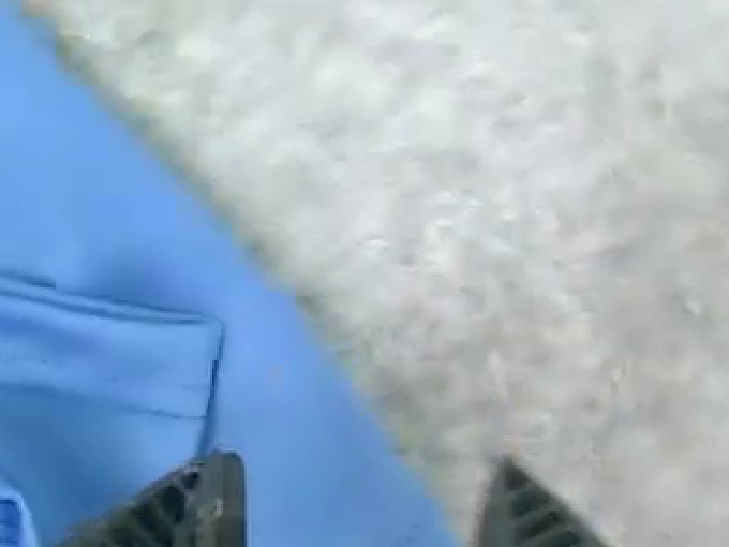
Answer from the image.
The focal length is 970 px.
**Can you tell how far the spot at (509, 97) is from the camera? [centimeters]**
19.7 centimeters

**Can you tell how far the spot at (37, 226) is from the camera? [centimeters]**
16.9 centimeters

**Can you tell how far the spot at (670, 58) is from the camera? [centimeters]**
20.5 centimeters

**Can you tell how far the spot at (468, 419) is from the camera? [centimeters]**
20.8 centimeters

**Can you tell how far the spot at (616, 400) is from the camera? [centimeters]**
21.8 centimeters

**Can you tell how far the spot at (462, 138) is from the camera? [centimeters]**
19.6 centimeters

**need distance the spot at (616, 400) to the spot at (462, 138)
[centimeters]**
6.9 centimeters

